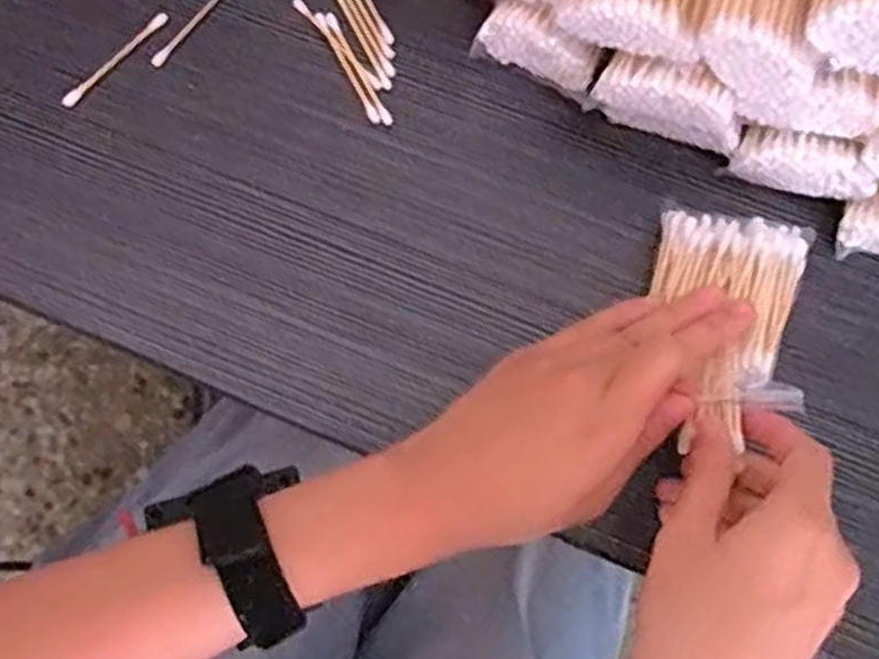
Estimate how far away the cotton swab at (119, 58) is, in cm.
43.9
